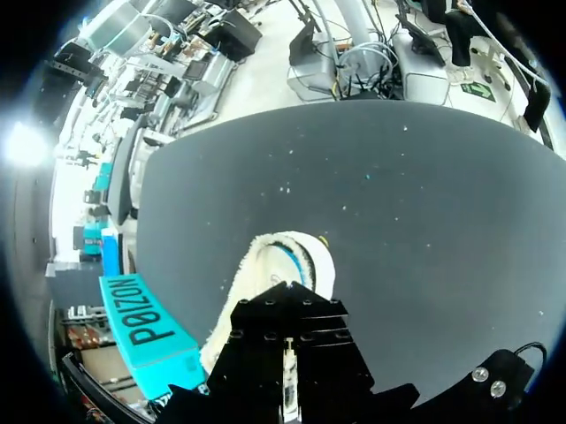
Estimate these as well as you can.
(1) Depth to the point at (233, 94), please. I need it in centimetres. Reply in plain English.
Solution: 140.5 cm or so.
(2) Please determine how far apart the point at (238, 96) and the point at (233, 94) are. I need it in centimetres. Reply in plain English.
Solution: Roughly 11.3 cm.
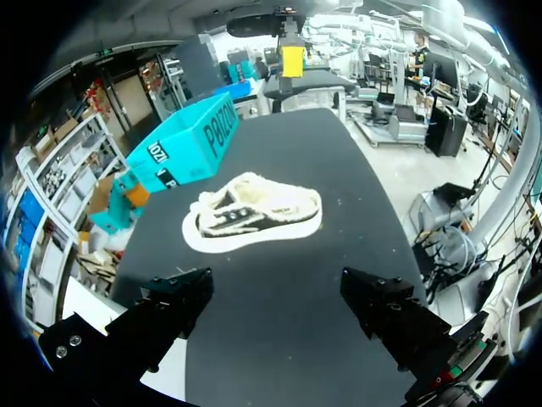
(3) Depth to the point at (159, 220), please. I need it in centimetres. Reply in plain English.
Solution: 41.0 cm or so.
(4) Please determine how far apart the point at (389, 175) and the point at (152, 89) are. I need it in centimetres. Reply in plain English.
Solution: Roughly 402.8 cm.
